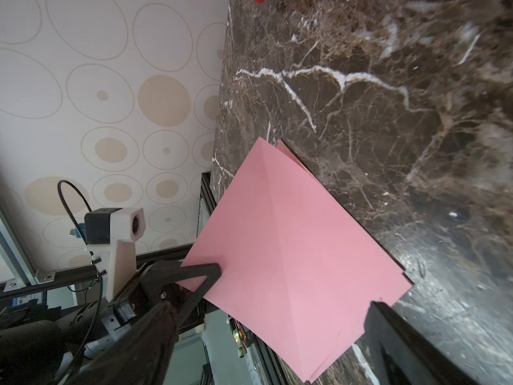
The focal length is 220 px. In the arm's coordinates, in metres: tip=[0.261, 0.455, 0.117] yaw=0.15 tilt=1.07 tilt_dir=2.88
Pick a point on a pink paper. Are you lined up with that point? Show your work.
Pink paper: pixel (307, 269)
Spot straight below the gripper: (400, 264)
Error right in the image: about -0.088 m
Error up in the image: about -0.036 m
Image right, in the arm's axes = (cos(yaw), sin(yaw)) = (cos(0.15), sin(0.15)) = (0.989, 0.149)
Image up, in the arm's axes = (-sin(yaw), cos(yaw)) = (-0.149, 0.989)
Move = error right * image right + error up * image up = -0.088 * (0.989, 0.149) + (-0.036) * (-0.149, 0.989) = (-0.082, -0.049) m
New position = tip + move = (0.261, 0.455) + (-0.082, -0.049) = (0.179, 0.406) m
Length of the move = sqrt((-0.082)^2 + (-0.049)^2) = 0.096 m
Lined up (within 0.02 m)? 0.096 >= 0.02, so no
